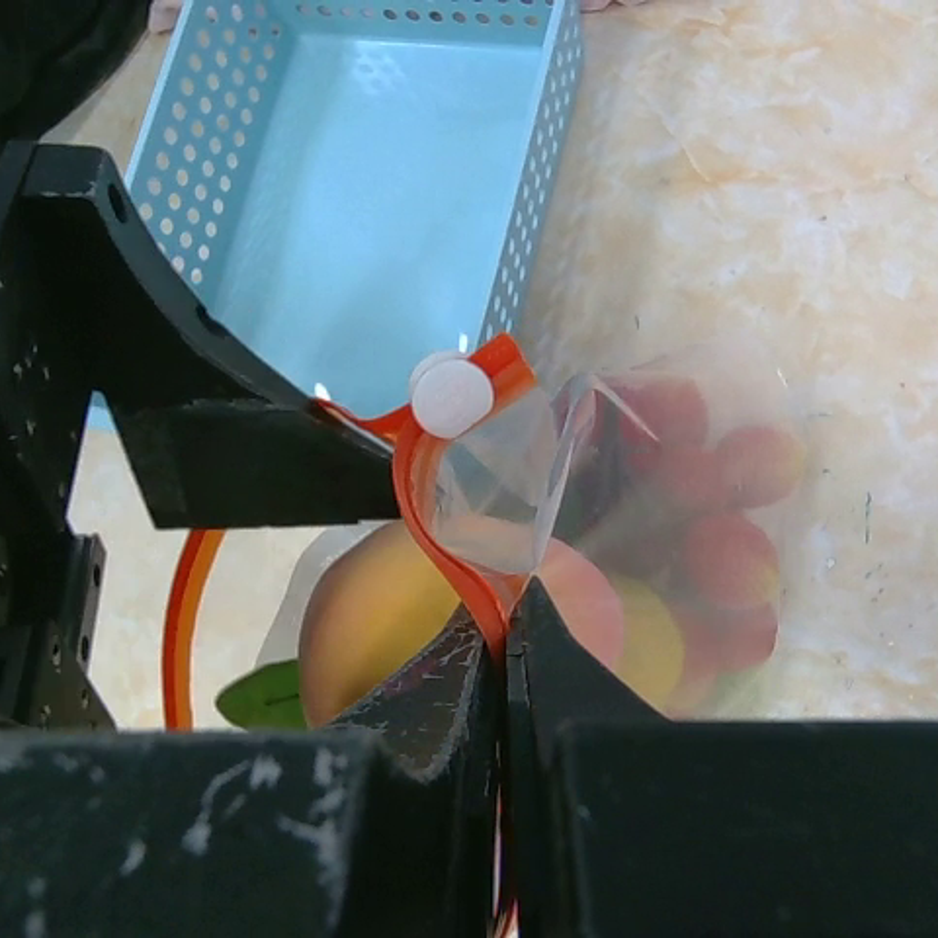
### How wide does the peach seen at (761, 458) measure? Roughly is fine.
Looks like 40 millimetres.

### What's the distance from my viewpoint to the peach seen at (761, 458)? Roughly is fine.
I'd say 384 millimetres.

